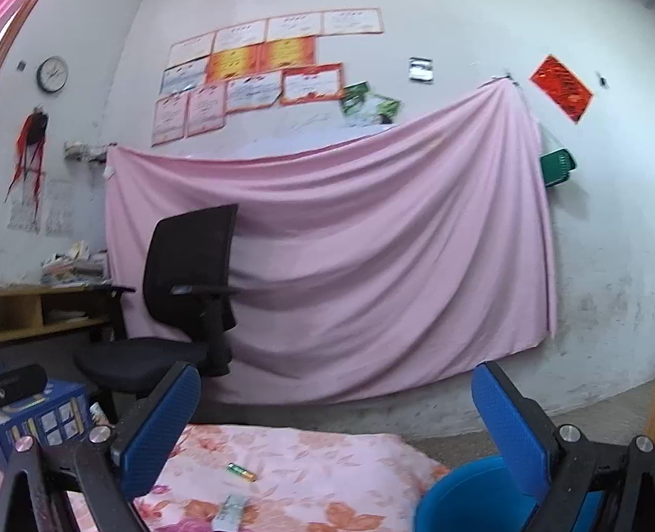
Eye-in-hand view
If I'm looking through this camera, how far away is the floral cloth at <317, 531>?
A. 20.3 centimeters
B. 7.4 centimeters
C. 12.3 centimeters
A
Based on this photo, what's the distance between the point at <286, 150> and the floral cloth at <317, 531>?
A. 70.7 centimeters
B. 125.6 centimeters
B
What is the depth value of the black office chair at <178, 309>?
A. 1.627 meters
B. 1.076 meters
B
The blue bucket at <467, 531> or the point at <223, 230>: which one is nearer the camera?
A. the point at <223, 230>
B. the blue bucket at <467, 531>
B
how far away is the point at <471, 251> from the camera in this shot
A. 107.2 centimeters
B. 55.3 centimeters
A
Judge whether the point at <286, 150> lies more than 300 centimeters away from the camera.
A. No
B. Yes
A
